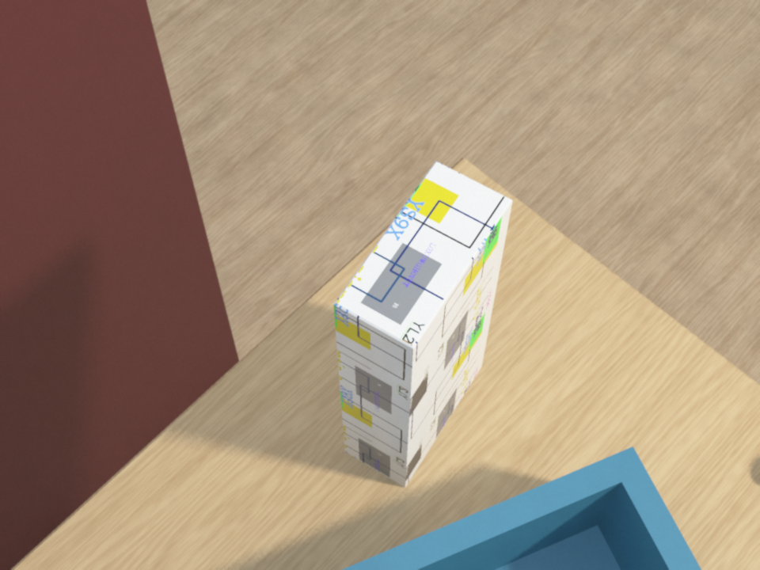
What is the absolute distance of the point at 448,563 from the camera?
56.4 cm

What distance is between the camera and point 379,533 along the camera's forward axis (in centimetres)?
63.3

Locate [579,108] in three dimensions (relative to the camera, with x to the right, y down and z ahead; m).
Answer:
(0.311, -0.274, 1.849)

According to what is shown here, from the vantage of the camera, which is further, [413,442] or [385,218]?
[385,218]

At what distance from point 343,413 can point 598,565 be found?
158 mm

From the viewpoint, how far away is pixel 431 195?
20.42 inches

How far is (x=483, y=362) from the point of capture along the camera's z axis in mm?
680

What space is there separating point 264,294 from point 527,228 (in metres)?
1.011

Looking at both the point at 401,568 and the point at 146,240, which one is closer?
the point at 401,568

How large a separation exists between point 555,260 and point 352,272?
121mm

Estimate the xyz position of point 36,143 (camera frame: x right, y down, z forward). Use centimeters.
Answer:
(-28.7, -11.8, 99.3)

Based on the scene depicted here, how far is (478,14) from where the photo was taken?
193.6cm

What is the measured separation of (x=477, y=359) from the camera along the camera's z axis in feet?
2.138

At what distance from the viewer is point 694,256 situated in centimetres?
172.7

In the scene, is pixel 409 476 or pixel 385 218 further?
pixel 385 218

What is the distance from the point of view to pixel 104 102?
1028 millimetres

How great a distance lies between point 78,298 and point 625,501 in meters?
0.763
